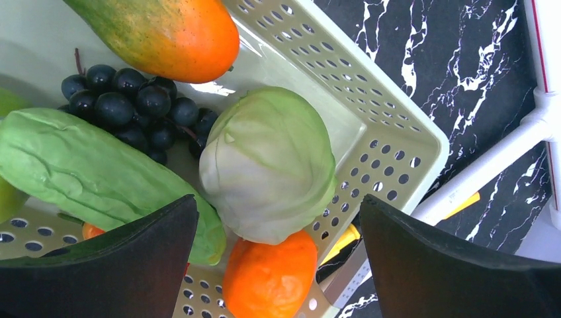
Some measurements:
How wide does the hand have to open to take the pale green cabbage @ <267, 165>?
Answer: Close to 0.078 m.
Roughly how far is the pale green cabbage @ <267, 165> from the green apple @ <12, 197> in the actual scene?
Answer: Roughly 0.136 m.
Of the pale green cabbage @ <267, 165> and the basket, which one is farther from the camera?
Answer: That would be the basket.
